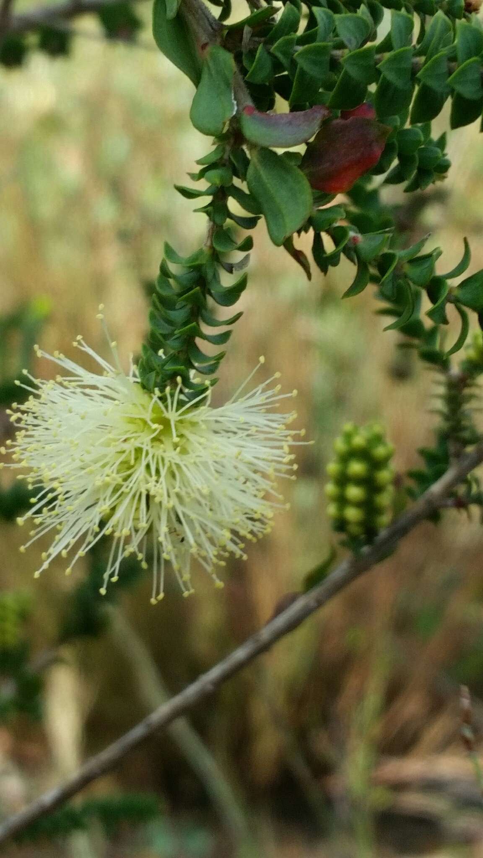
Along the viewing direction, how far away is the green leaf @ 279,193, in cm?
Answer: roughly 15.5cm
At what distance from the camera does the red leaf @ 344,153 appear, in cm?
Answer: roughly 15.9cm
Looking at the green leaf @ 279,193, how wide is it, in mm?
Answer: roughly 7mm
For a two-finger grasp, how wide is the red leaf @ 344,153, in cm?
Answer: roughly 0.9cm
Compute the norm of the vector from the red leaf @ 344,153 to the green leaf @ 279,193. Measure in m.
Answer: roughly 0.012m
